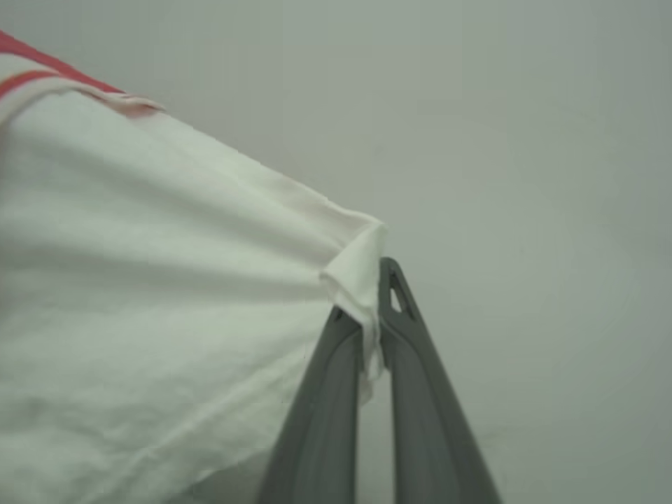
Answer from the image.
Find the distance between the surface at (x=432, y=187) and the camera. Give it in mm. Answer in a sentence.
The estimated depth of the surface at (x=432, y=187) from the camera is 391 mm.
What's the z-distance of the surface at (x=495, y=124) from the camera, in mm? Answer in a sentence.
From the look of it, the surface at (x=495, y=124) is 373 mm from the camera.
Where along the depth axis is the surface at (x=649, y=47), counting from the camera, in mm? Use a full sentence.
The distance from the camera to the surface at (x=649, y=47) comes out to 327 mm.
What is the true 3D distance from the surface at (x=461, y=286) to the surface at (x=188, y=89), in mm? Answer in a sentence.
A straight line from the surface at (x=461, y=286) to the surface at (x=188, y=89) would be 391 mm long.
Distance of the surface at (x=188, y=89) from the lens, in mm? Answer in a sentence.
The camera is separated from the surface at (x=188, y=89) by 384 mm.
